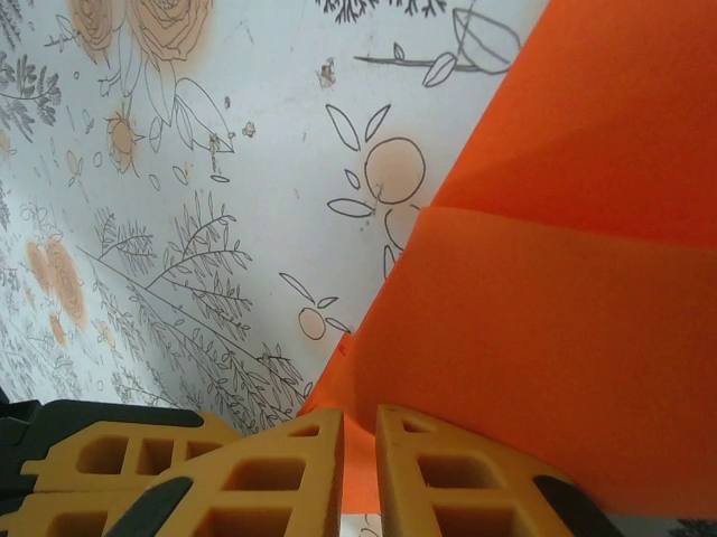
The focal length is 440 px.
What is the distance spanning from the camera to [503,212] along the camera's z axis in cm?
6.4

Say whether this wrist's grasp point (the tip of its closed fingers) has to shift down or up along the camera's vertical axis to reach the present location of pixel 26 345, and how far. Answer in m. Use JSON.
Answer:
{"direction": "down", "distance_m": 0.025}

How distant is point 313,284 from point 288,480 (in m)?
0.04

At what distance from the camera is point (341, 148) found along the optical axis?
0.08 meters

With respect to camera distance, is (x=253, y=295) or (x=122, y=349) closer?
(x=253, y=295)

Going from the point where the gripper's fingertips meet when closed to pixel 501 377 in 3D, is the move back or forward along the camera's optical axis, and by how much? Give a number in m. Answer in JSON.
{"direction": "back", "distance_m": 0.024}

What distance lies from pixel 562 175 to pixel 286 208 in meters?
0.06

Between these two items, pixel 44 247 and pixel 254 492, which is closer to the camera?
pixel 254 492

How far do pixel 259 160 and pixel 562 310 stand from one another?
6.9 cm

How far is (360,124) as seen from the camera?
77mm

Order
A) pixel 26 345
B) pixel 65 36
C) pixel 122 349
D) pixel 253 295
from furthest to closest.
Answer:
pixel 26 345, pixel 122 349, pixel 65 36, pixel 253 295

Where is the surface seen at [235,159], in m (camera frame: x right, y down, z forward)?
(-0.029, -0.025, 0.103)

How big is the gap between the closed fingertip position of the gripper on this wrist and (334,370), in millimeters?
14

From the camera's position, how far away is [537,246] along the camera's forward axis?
0.200 ft

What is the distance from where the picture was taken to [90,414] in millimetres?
113

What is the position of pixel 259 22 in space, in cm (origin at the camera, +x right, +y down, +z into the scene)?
(-2.0, -4.8, 8.6)

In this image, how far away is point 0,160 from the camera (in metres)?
0.24

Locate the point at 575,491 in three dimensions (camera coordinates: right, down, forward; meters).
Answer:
(0.030, 0.031, 0.060)

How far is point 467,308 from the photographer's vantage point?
70 millimetres

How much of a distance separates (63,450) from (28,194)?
0.17 meters

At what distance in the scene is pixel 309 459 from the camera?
70 mm

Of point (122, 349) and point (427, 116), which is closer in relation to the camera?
point (427, 116)

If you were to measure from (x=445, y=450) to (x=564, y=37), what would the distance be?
62 mm

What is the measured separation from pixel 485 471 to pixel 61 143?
190mm

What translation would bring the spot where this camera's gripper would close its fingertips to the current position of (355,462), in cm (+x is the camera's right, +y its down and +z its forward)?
(-0.1, 1.1, 0.7)

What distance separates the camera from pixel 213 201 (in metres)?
0.11

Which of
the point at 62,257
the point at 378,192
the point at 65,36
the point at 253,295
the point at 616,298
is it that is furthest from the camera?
the point at 62,257
